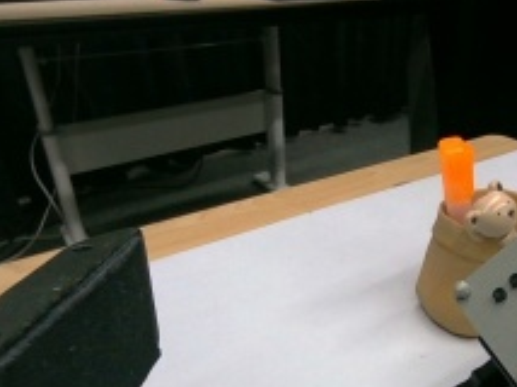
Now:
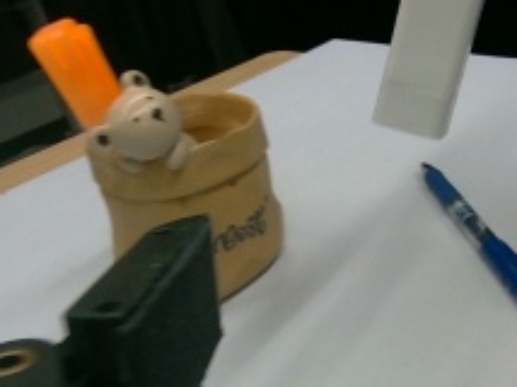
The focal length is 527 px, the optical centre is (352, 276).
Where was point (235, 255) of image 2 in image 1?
hidden
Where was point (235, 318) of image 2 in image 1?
hidden
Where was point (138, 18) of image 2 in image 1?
[342, 61]
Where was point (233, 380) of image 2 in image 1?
out of view
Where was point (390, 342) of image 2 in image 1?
out of view
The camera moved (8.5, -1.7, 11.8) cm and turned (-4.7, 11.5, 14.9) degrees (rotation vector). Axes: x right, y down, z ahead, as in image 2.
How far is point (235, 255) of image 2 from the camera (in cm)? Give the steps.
Same point in image 1: hidden, so can't triangulate
Depth ≈ 24.5 cm
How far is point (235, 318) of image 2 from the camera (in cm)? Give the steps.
Same point in image 1: hidden, so can't triangulate
Depth ≈ 24.7 cm
